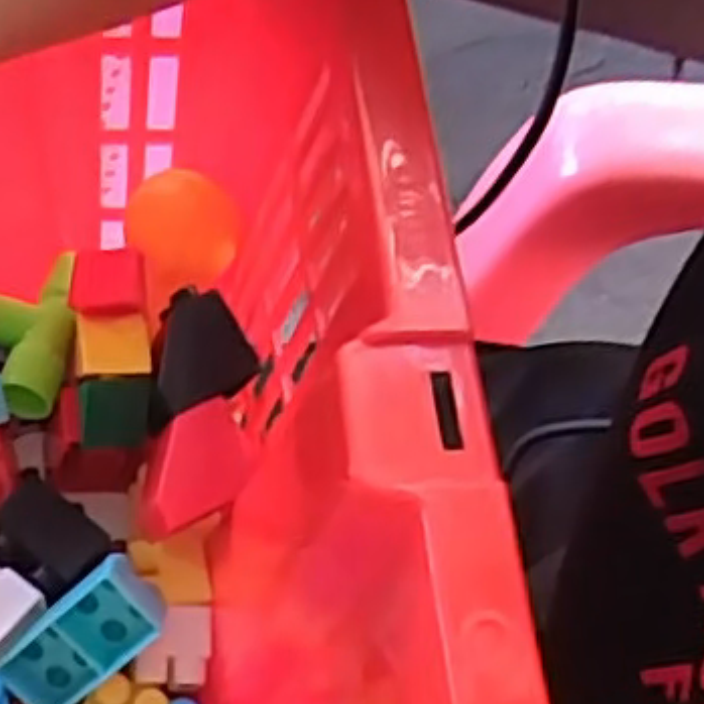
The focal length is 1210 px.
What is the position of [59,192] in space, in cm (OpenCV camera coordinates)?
(-10.1, -5.5, 40.9)

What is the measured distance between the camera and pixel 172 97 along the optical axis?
1.192 ft

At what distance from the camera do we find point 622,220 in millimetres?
483

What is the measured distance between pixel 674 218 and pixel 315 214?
0.212 metres

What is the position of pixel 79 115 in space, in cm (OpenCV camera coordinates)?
(-8.9, -7.7, 38.9)

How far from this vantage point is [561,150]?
47.6cm

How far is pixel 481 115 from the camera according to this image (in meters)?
1.194

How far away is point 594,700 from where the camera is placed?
0.373m

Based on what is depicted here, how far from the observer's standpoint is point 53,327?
37.1cm

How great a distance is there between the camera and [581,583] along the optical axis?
1.250ft

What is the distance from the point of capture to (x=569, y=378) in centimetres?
51.2

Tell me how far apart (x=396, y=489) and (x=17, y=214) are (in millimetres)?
220

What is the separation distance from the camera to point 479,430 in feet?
0.828

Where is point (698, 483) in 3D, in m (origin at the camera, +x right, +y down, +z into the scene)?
(0.081, 0.031, 0.300)
